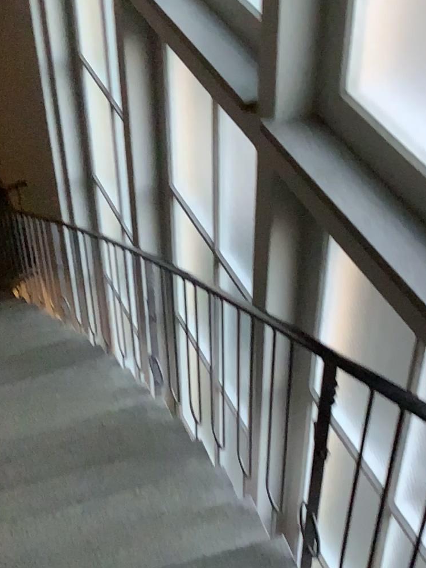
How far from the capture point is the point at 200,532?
3.20 metres

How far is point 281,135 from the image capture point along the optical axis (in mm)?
2993

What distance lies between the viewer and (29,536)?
133 inches

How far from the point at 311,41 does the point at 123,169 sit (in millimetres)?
2247

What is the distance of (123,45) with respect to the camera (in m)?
4.59

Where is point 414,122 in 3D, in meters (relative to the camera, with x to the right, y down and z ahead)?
(0.57, -0.45, 2.58)

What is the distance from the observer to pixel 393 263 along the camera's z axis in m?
2.46

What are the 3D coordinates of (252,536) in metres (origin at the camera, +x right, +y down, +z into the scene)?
(0.14, 0.89, 3.12)

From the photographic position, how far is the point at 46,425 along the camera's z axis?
15.4 ft

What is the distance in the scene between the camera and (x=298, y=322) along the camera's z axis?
3.37 metres

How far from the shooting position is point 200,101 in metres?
4.76

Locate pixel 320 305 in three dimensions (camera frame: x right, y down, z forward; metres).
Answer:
(0.39, 0.08, 3.26)

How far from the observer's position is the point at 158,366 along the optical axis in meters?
4.79
